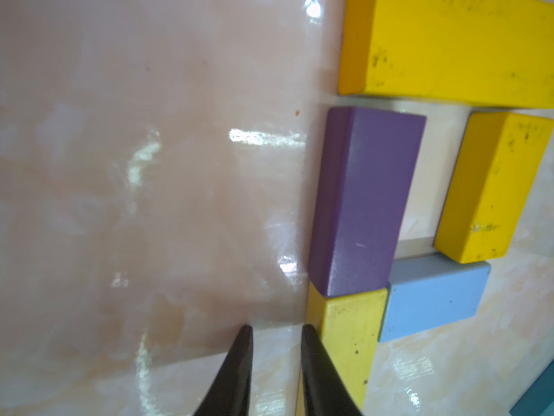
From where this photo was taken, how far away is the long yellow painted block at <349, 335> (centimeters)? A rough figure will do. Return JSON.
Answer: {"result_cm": 9}
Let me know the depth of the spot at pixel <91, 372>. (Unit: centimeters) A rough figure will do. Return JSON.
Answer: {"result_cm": 8}
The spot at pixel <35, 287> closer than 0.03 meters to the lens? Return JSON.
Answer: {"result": false}
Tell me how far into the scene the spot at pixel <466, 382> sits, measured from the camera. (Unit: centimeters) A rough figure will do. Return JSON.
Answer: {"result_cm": 17}
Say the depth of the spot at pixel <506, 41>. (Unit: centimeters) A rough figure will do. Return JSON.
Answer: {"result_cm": 7}
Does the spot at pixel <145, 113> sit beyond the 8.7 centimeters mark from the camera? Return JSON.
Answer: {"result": false}
